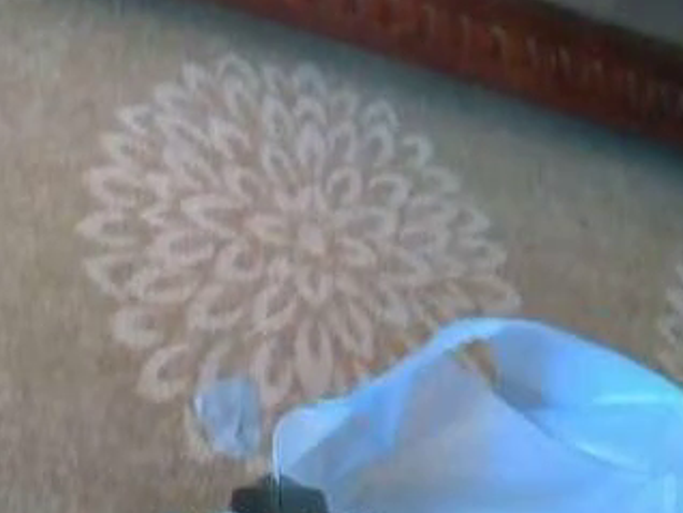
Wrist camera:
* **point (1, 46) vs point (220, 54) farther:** point (220, 54)
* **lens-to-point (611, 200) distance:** 92.3 centimeters
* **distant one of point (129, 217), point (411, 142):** point (411, 142)
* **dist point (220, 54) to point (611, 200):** 50.2 centimeters
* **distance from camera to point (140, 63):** 74.8 centimeters
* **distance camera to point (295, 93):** 81.5 centimeters
